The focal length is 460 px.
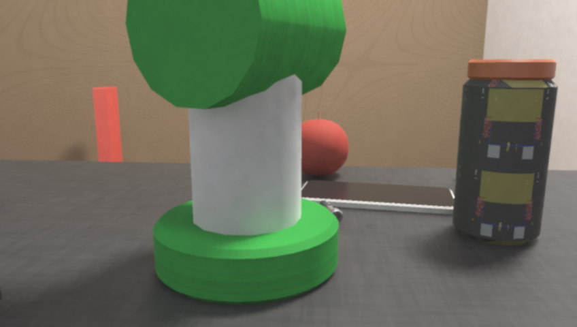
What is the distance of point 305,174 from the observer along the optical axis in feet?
1.98

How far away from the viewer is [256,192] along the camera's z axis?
0.29 metres

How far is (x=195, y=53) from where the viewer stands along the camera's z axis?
10.19 inches

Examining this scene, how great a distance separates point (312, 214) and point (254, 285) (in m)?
0.08

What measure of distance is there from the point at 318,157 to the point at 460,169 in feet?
0.69

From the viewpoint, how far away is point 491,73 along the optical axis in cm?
34.7

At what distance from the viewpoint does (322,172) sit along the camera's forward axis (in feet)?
1.89

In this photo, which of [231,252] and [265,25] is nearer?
[265,25]

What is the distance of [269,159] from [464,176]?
0.586 feet

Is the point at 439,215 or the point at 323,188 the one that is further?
the point at 323,188

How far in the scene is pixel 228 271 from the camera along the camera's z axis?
0.884ft

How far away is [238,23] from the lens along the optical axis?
241 millimetres

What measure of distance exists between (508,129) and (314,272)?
18.3 centimetres

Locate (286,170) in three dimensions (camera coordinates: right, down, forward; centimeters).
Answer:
(-0.2, 0.5, 29.8)

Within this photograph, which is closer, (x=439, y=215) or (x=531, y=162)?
(x=531, y=162)

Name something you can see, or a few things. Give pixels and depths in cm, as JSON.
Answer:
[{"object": "bolt", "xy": [333, 210], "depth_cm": 41.9}, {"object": "jar", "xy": [504, 149], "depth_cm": 34.8}, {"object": "phone", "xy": [381, 197], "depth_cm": 47.2}]

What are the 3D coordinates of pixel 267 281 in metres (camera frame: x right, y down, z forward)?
(-0.012, 0.070, 0.273)

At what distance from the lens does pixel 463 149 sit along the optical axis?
376mm
